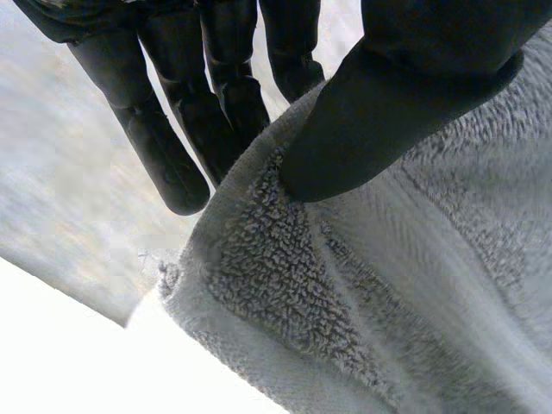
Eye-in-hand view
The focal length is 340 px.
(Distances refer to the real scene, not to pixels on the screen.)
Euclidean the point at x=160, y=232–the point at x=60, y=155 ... 23 cm
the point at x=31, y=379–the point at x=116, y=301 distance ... 27 cm
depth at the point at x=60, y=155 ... 61 cm
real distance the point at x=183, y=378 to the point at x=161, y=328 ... 14 cm
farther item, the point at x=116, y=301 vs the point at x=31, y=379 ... the point at x=116, y=301
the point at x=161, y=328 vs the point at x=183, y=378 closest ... the point at x=183, y=378
